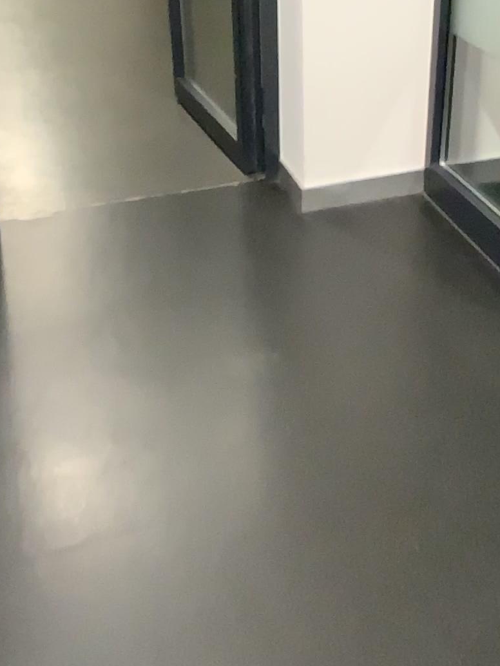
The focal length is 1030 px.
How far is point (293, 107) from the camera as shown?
317cm

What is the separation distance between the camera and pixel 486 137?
327 centimetres

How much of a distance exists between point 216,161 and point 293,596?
81.6 inches

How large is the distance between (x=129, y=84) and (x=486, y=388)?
2.54 m

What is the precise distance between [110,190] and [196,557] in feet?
5.83

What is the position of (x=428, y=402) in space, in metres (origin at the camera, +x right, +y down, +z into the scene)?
(0.40, 0.16, 2.34)

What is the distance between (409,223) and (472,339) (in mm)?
644

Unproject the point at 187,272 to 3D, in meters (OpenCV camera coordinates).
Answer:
(-0.18, -0.17, 2.90)

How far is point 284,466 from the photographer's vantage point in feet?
7.13

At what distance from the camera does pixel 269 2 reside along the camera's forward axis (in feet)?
10.1

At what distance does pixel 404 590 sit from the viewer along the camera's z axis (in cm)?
187

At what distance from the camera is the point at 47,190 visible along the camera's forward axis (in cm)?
344

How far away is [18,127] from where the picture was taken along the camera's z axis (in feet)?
12.8

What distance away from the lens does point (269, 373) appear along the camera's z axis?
8.05 feet

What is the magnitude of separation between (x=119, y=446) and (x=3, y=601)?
0.47m

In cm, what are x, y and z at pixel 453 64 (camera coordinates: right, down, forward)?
(61, -80, 311)

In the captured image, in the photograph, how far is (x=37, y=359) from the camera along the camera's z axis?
255 cm
